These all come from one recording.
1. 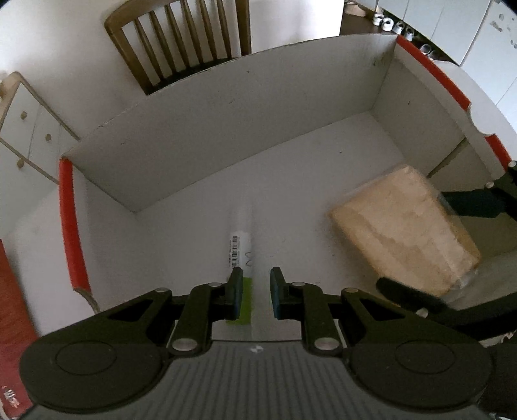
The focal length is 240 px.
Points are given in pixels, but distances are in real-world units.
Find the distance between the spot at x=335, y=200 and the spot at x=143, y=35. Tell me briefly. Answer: 80.9 cm
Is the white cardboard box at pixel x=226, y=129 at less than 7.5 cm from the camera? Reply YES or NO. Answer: NO.
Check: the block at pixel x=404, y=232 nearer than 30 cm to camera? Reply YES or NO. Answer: YES.
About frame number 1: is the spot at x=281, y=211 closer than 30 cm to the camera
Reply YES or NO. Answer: YES.
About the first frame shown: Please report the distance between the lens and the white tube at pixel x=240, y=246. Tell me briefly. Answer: Somewhere near 18.5 cm.
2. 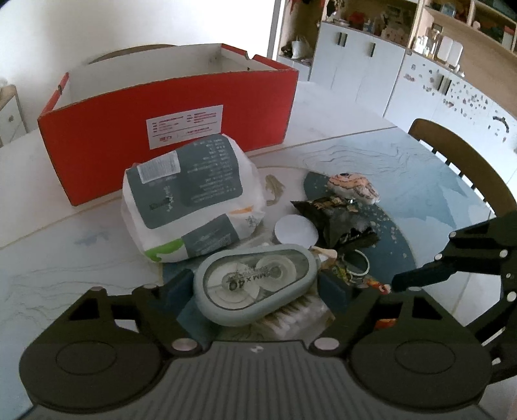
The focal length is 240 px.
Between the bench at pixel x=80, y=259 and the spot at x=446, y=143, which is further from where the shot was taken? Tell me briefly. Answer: I'd go with the spot at x=446, y=143.
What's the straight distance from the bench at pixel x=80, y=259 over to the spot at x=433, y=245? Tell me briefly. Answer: About 37.5 cm apart.
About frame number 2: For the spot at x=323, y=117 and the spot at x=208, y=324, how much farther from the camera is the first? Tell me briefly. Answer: The gap is 26.1 cm.
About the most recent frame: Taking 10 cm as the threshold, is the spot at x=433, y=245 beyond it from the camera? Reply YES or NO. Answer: YES.
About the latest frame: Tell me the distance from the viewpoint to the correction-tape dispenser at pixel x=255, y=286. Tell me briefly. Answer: 14.6 cm from the camera.
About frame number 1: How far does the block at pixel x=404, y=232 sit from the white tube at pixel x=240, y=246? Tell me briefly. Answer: approx 12.1 cm
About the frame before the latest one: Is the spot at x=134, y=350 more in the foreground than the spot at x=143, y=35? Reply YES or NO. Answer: YES.
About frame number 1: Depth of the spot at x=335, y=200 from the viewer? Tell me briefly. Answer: 20.6 cm or so.
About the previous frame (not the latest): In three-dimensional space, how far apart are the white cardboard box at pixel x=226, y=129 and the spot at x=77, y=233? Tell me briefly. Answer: I get 12.6 cm.
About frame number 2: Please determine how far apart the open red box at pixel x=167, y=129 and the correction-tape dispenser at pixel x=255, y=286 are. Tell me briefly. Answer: Best guess: 17.0 cm.
